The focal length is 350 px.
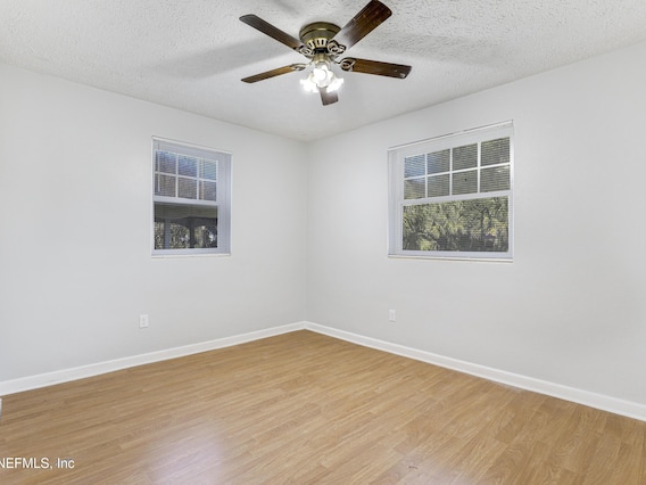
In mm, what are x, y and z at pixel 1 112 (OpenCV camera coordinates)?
(-2444, -990, 2585)

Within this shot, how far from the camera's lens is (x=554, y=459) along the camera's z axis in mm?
1938

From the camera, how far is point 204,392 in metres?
2.72

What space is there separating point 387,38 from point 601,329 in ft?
8.32

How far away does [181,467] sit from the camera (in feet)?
5.91

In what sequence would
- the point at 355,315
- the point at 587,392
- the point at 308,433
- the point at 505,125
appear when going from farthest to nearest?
the point at 355,315, the point at 505,125, the point at 587,392, the point at 308,433

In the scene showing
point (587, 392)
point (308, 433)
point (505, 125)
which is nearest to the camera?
point (308, 433)

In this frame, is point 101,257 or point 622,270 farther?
point 101,257

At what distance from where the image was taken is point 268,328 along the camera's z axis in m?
4.34

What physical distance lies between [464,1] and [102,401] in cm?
353

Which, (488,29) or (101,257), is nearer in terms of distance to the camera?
(488,29)

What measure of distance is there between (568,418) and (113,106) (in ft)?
14.4

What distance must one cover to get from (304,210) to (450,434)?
3236 mm

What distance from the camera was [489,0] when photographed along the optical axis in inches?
77.5

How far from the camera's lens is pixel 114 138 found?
124 inches

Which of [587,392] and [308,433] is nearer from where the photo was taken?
[308,433]

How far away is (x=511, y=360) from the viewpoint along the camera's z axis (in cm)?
297

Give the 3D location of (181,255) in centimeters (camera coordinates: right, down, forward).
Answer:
(-149, 14, 362)

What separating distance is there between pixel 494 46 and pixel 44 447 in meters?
3.76

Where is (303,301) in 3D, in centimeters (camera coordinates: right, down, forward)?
(-28, 80, 475)

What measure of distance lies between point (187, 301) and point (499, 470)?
3011 mm

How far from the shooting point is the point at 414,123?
11.9 ft

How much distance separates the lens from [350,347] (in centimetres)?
394
